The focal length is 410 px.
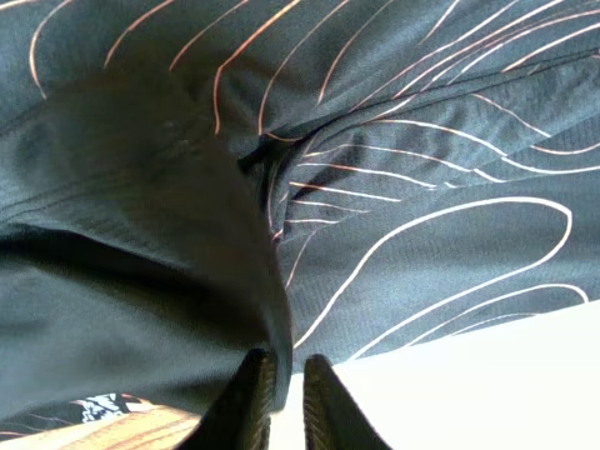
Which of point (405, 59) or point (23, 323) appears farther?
point (23, 323)

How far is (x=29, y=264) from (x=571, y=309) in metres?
0.225

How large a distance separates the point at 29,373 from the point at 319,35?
6.72 inches

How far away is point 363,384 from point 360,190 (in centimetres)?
10.9

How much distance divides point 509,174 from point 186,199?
0.382ft

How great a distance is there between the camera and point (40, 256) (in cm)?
13.8

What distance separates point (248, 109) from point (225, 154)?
16 millimetres

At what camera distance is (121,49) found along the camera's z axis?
0.120 meters

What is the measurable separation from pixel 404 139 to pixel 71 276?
0.124m

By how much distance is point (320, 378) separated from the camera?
0.076 metres

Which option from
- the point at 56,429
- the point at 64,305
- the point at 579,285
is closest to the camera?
the point at 64,305

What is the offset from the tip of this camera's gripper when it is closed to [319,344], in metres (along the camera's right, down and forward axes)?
(0.012, 0.019, 0.084)

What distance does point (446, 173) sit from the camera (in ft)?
0.478

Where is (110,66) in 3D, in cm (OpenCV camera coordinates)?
(-5.8, -4.8, 12.2)

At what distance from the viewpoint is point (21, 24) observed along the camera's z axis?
11.4cm

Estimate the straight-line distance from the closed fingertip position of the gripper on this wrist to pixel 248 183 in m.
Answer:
0.068

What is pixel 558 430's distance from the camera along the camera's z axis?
0.235 metres

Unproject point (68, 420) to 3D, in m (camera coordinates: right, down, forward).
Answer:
(-0.116, 0.098, 0.198)

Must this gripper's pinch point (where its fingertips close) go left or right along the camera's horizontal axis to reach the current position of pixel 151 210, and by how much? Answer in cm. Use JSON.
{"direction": "left", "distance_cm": 4.5}

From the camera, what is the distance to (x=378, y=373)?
0.655 feet

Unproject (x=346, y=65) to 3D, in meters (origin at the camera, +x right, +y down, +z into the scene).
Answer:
(0.014, -0.049, 0.124)

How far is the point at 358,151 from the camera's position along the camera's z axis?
0.452 feet

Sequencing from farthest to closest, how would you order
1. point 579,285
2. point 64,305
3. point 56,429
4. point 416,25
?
point 56,429 > point 579,285 > point 64,305 > point 416,25

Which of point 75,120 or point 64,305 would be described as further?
point 64,305

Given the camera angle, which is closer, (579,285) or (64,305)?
(64,305)

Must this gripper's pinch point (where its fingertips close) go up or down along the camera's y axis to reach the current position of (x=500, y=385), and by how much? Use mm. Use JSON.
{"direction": "down", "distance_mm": 50}

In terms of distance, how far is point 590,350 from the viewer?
0.665 ft
